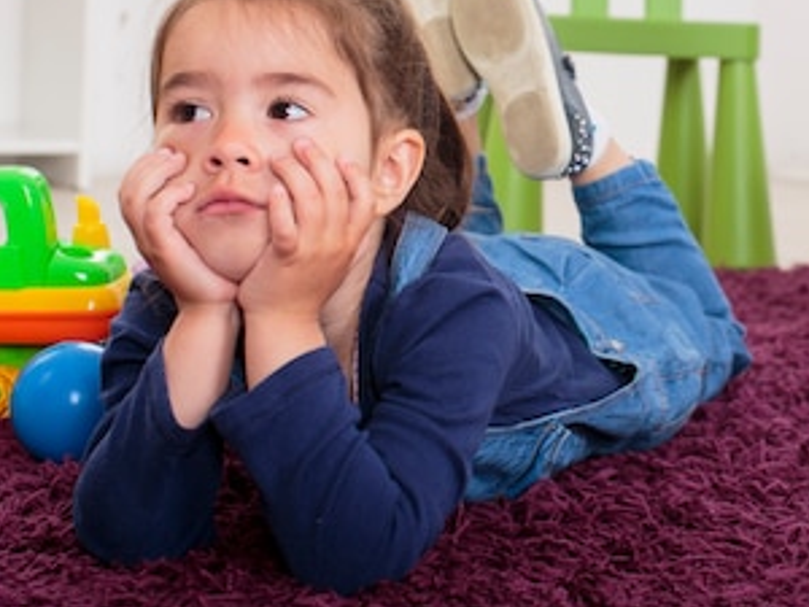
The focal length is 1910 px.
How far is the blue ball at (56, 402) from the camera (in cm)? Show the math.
Edge pixels: (60, 343), (60, 462)
Actual size ≈ 6.9 cm
Size in pixels = 462 - 343 = 119 px
Distance from the camera = focal length × actual size / size in pixels = 1910 × 6.9 / 119 = 110.7 cm
